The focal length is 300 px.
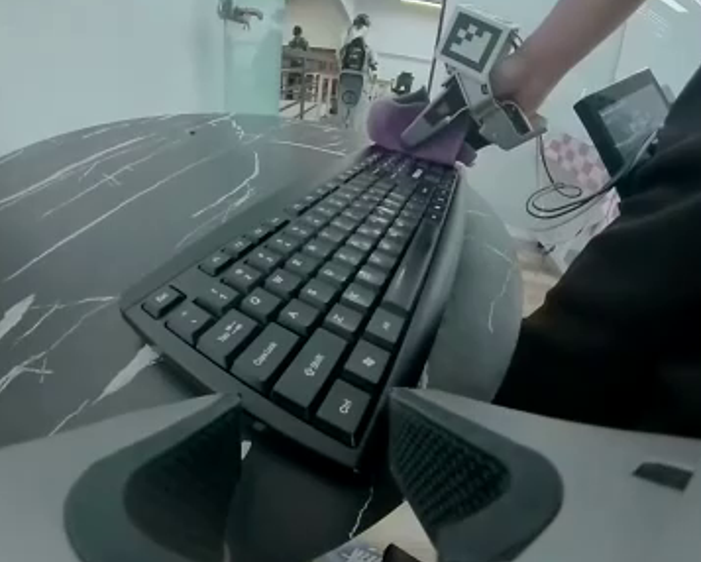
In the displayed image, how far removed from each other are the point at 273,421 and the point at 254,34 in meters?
1.278

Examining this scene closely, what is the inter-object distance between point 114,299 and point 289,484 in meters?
0.143

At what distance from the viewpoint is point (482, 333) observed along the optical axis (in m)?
0.171

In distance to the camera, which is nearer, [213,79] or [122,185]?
[122,185]

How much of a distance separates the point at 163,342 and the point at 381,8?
440.5 cm

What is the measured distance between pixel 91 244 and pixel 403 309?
230mm

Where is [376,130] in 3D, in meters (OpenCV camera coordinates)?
(0.039, -0.209, 0.383)

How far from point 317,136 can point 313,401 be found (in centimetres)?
50.8

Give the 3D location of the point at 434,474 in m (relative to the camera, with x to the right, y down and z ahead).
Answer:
(0.025, 0.055, 0.077)

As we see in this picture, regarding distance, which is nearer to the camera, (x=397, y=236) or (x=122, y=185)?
(x=397, y=236)

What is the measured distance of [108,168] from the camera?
0.291 meters

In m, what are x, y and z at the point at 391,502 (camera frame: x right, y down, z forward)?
(0.017, 0.085, 0.101)

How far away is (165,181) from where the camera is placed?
0.276 m

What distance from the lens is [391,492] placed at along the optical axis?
104 mm

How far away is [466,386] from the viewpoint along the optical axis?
141 millimetres

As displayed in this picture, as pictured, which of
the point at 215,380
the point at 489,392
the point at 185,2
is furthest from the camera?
the point at 185,2

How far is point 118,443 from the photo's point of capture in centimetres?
5.3

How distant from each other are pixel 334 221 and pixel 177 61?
951 millimetres

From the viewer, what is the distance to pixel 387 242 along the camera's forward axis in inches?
7.89

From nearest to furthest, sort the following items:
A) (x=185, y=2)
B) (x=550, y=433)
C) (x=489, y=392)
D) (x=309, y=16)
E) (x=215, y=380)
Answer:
(x=550, y=433) → (x=215, y=380) → (x=489, y=392) → (x=185, y=2) → (x=309, y=16)

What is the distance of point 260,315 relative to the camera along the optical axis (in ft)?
0.436

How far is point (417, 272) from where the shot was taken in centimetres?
18.1

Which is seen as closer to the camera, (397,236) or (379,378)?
(379,378)
